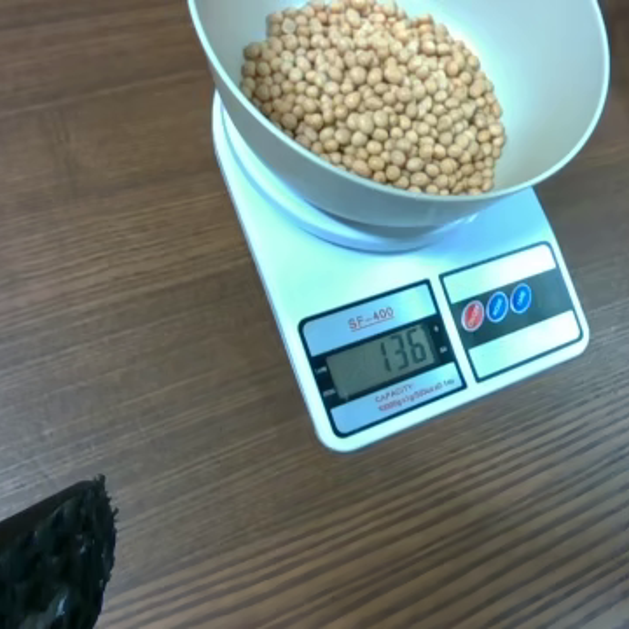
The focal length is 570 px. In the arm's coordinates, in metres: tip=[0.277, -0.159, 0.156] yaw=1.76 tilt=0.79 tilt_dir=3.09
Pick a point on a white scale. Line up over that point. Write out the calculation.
White scale: at (428, 315)
Spot straight below the gripper: (298, 502)
Gap right in the picture ≈ 0.055 m
Gap up in the picture ≈ 0.084 m
Picture right, in the arm's axes = (cos(yaw), sin(yaw)) = (cos(1.76), sin(1.76)) = (-0.188, 0.982)
Picture up, in the arm's axes = (-sin(yaw), cos(yaw)) = (-0.982, -0.188)
Move = gap right × picture right + gap up × picture up = 0.055 × (-0.188, 0.982) + 0.084 × (-0.982, -0.188) = (-0.093, 0.038) m
Goal = tip + move = (0.277, -0.159) + (-0.093, 0.038) = (0.184, -0.121) m
Length of the move = √((-0.093)² + 0.038²) = 0.100 m
Lined up already (within 0.02 m)? 0.100 ≥ 0.02, so no
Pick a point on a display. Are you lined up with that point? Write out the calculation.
Display: at (397, 352)
Spot straight below the gripper: (298, 502)
Gap right in the picture ≈ 0.040 m
Gap up in the picture ≈ 0.067 m
Picture right, in the arm's axes = (cos(yaw), sin(yaw)) = (cos(1.76), sin(1.76)) = (-0.188, 0.982)
Picture up, in the arm's axes = (-sin(yaw), cos(yaw)) = (-0.982, -0.188)
Move = gap right × picture right + gap up × picture up = 0.040 × (-0.188, 0.982) + 0.067 × (-0.982, -0.188) = (-0.073, 0.027) m
Goal = tip + move = (0.277, -0.159) + (-0.073, 0.027) = (0.204, -0.132) m
Length of the move = √((-0.073)² + 0.027²) = 0.078 m
Lined up (within 0.02 m)? 0.078 ≥ 0.02, so no
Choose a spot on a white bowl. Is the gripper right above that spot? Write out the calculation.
White bowl: at (537, 42)
Spot straight below the gripper: (298, 502)
Gap right in the picture ≈ 0.092 m
Gap up in the picture ≈ 0.203 m
Picture right, in the arm's axes = (cos(yaw), sin(yaw)) = (cos(1.76), sin(1.76)) = (-0.188, 0.982)
Picture up, in the arm's axes = (-sin(yaw), cos(yaw)) = (-0.982, -0.188)
Move = gap right × picture right + gap up × picture up = 0.092 × (-0.188, 0.982) + 0.203 × (-0.982, -0.188) = (-0.217, 0.052) m
Goal = tip + move = (0.277, -0.159) + (-0.217, 0.052) = (0.060, -0.107) m
Length of the move = √((-0.217)² + 0.052²) = 0.223 m
Lined up (within 0.02 m)? 0.223 ≥ 0.02, so no
